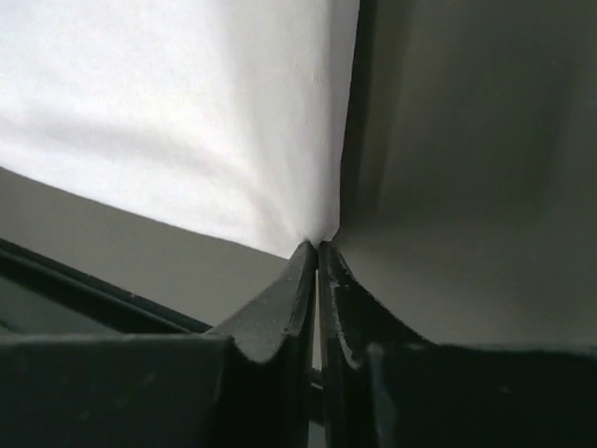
<question>Does the end effector have to travel left to line up with the white cloth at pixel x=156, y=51? Write 1 for yes and 0 for no.</question>
<answer>1</answer>
<question>Along the viewing direction, how far away is the white cloth? Give it in m. A rough figure will do. Just the number.</question>
<answer>0.15</answer>
